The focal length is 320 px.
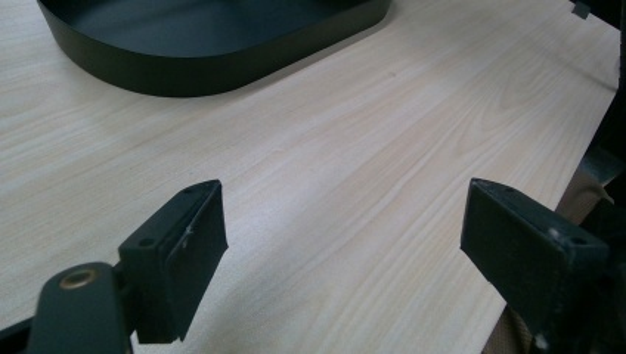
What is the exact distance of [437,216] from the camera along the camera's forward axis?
0.189 meters

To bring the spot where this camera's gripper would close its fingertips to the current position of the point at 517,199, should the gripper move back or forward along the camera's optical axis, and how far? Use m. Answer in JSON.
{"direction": "back", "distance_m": 0.032}

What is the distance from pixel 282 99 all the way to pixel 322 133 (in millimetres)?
36

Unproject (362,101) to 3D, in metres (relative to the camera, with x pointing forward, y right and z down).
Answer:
(0.228, 0.035, -0.054)

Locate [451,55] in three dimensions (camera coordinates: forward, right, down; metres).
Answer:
(0.292, 0.126, -0.112)

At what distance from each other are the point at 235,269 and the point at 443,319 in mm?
103

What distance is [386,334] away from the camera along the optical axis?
0.476ft

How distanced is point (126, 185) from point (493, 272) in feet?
0.515

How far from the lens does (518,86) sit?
29.1 centimetres

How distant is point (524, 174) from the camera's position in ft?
0.743

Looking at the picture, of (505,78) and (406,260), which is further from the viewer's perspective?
(505,78)

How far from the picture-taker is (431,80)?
0.860 feet

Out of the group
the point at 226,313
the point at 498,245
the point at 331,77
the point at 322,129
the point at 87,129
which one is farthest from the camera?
the point at 331,77

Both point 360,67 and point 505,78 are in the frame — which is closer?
point 360,67

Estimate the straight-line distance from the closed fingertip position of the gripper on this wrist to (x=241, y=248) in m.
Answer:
0.064

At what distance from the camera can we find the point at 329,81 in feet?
0.758

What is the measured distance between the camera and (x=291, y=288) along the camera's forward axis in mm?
147

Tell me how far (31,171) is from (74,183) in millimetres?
19

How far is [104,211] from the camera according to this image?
5.74 inches

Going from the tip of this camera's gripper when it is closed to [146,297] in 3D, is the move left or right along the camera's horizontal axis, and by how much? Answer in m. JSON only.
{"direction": "left", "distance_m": 0.043}

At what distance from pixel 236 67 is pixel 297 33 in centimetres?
5.0

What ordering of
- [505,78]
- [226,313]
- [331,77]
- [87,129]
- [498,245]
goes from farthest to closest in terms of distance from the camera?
[505,78] → [331,77] → [87,129] → [226,313] → [498,245]

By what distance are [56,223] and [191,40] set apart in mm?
142

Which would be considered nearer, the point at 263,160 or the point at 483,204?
the point at 483,204

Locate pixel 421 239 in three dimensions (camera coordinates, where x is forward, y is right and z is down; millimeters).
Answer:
(177, 60, 35)

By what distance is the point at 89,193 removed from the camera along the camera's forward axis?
14.9 cm

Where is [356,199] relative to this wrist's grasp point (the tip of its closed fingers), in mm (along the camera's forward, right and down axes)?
(68, 15, 5)
